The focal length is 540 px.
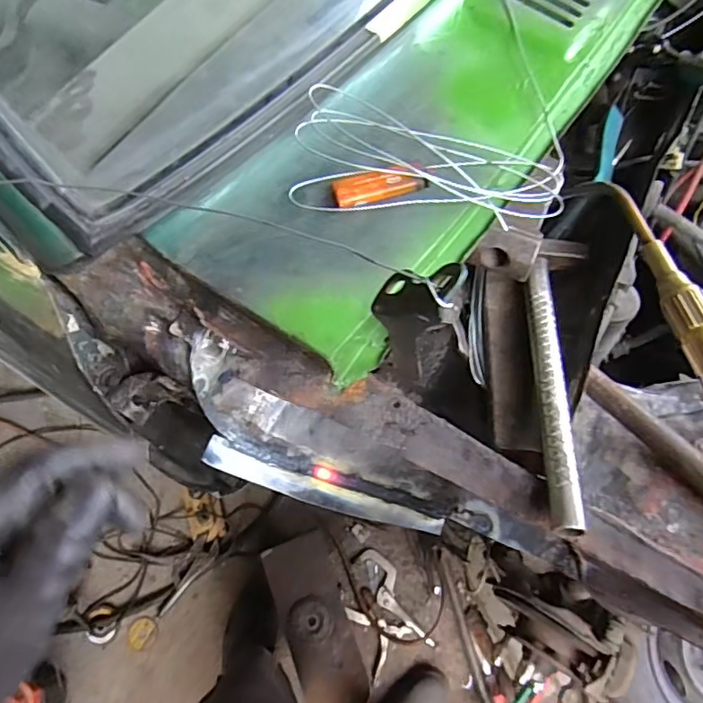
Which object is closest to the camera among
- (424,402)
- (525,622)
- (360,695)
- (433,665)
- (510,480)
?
(510,480)

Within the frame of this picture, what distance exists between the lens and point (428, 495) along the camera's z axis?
1.504 feet

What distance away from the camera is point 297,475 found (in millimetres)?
505

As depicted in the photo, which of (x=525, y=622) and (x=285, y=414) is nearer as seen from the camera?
(x=285, y=414)

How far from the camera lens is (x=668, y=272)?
35.2cm

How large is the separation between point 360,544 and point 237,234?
1104 millimetres

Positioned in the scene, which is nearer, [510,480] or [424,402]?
[510,480]

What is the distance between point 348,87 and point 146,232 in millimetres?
193

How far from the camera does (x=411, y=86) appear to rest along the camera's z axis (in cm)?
44.4

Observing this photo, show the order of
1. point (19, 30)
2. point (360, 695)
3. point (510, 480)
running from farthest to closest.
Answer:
point (19, 30) > point (360, 695) > point (510, 480)

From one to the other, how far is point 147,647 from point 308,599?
476 mm

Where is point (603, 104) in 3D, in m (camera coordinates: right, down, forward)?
(0.255, -0.250, 0.551)

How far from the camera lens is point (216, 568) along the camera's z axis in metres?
1.311

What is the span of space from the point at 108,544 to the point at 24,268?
1106 millimetres

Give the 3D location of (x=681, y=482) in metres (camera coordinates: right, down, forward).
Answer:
(0.252, 0.100, 0.415)

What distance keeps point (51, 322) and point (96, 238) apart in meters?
0.079

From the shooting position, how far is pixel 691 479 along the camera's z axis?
404 millimetres

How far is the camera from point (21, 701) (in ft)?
3.472

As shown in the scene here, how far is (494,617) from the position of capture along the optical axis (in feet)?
4.098

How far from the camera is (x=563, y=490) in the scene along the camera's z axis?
361mm

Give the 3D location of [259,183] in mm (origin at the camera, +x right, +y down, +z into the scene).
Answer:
(-70, -128, 415)

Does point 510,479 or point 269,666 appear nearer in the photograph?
point 510,479

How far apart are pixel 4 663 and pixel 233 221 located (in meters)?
0.298
